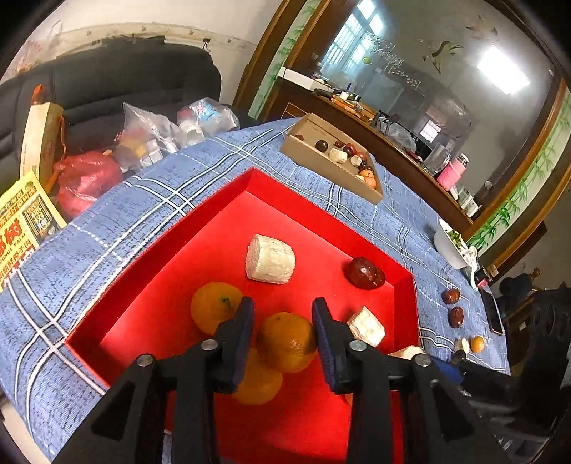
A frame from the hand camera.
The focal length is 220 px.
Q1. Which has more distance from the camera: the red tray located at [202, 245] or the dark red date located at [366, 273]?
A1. dark red date

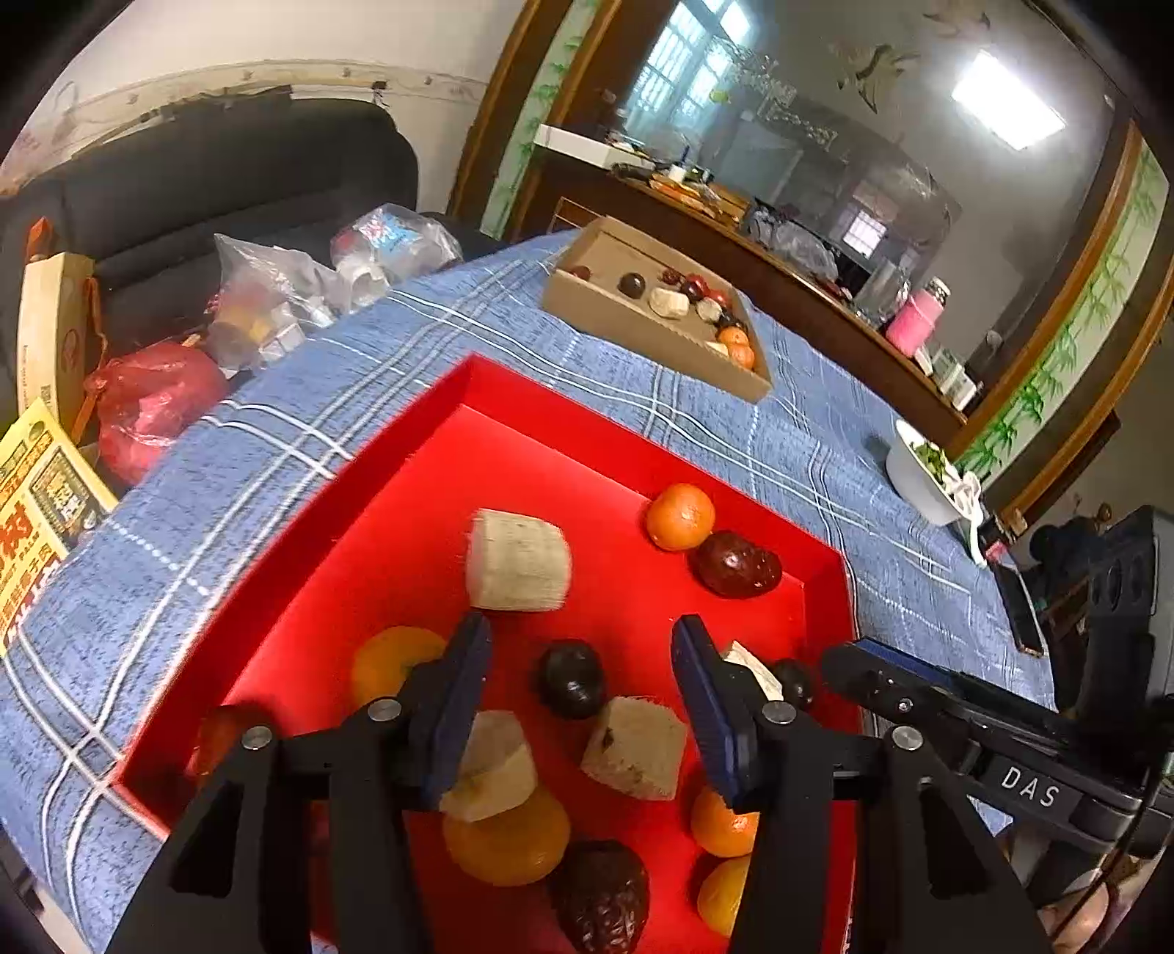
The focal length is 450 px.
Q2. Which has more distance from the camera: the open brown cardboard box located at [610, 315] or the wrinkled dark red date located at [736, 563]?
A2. open brown cardboard box

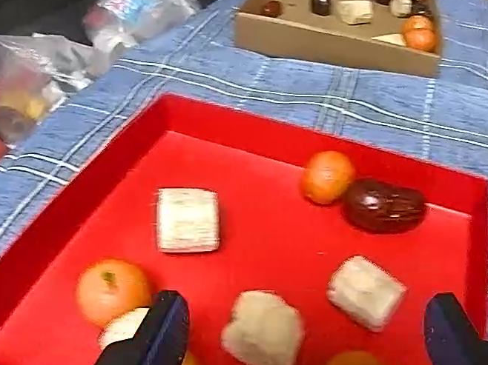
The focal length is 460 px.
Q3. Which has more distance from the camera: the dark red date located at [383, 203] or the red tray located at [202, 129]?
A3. red tray

